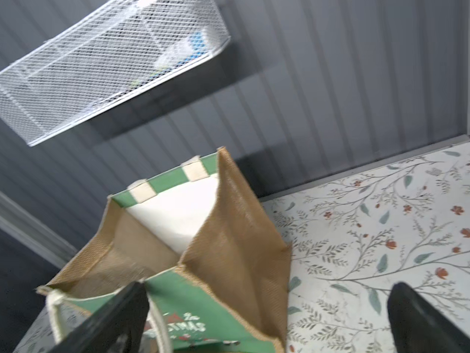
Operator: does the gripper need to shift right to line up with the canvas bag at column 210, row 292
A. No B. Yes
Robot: A.
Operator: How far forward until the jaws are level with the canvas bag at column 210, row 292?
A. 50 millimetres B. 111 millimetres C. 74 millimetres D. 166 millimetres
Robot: B.
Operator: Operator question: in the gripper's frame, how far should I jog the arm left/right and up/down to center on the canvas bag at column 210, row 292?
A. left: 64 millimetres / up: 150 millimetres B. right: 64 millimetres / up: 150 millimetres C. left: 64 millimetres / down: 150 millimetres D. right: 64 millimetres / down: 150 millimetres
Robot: C.
